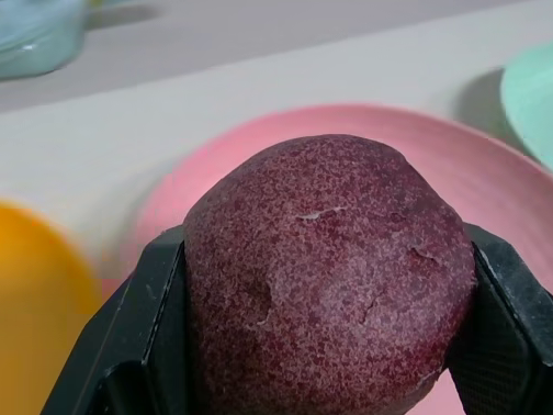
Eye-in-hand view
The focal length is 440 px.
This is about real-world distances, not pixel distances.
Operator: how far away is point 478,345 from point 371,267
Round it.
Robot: 1 inch.
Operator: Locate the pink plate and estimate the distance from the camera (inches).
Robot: 541,213, 8 inches
